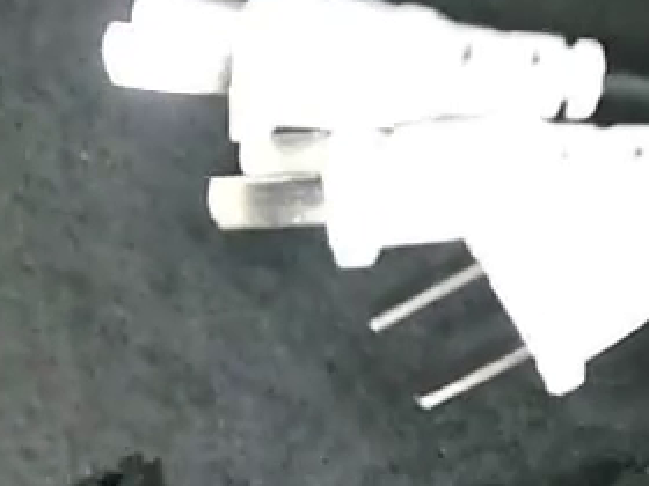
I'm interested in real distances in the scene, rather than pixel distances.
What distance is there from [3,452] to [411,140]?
83 mm

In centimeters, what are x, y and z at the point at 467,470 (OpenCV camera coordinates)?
(2.0, 3.2, 14.5)

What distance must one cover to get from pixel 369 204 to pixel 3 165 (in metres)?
0.055

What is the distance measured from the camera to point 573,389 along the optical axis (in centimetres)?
13.9

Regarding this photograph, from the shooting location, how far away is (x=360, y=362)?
143 mm

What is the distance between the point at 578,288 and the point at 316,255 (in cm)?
3.4

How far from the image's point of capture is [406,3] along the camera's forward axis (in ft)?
0.421

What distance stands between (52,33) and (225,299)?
0.041m

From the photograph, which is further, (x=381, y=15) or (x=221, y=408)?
(x=221, y=408)

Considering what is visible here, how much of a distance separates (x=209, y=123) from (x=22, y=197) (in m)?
0.030

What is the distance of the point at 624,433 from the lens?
0.140 meters

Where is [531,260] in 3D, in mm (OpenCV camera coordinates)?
(24, 2, 123)

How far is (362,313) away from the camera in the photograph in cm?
14.1

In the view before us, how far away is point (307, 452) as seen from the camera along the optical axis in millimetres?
149

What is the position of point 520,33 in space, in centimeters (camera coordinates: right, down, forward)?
(2.2, -2.3, 12.3)

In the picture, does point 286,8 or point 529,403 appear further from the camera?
point 529,403

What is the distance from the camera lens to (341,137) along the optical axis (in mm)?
121

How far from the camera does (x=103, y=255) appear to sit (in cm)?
14.5

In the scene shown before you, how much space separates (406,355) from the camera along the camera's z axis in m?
0.142

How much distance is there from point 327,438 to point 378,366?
0.045ft

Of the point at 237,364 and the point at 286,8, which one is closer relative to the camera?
the point at 286,8
